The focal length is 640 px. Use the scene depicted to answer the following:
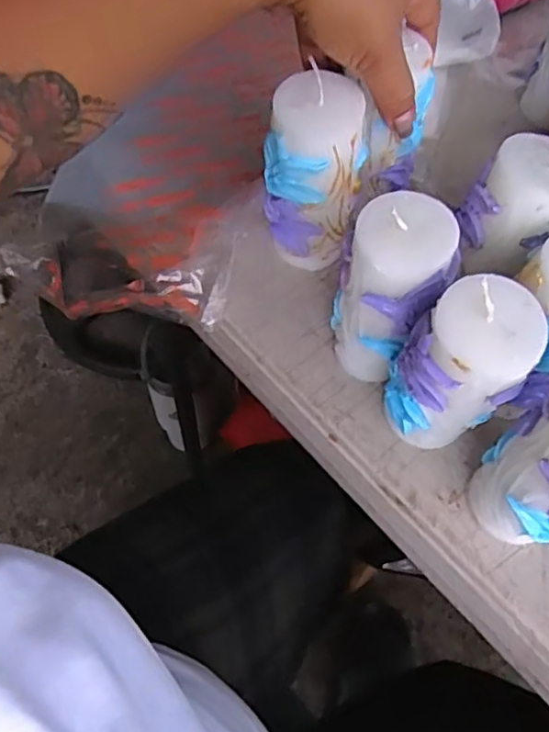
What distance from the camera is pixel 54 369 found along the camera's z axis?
1.219 m

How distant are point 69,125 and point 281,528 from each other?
337 millimetres

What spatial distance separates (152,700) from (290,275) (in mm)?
264

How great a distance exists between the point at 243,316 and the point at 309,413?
7.6 cm

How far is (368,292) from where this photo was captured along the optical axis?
30.2cm

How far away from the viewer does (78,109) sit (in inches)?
10.97

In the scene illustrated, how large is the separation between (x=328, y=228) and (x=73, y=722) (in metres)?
0.283

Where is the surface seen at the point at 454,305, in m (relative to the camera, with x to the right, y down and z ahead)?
(0.075, -0.025, 0.267)

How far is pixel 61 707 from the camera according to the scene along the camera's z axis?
195 millimetres

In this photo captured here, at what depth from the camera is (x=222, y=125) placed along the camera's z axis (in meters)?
0.466

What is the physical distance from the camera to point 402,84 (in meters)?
0.325

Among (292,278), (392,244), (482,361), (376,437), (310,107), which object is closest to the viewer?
(482,361)

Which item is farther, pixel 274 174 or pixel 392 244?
pixel 274 174

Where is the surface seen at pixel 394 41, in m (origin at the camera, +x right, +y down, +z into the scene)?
(0.055, -0.149, 0.304)

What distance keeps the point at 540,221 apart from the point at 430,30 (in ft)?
0.431

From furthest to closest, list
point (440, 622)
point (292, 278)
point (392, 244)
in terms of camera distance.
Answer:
1. point (440, 622)
2. point (292, 278)
3. point (392, 244)

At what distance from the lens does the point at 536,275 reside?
0.285 metres

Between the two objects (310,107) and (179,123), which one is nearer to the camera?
(310,107)

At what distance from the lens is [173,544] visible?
458 millimetres

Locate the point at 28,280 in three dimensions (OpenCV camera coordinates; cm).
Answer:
(-48.4, -16.7, 126.7)

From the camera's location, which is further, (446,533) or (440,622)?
(440,622)

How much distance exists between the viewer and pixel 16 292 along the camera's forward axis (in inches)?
50.79

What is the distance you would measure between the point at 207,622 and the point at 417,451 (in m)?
0.201
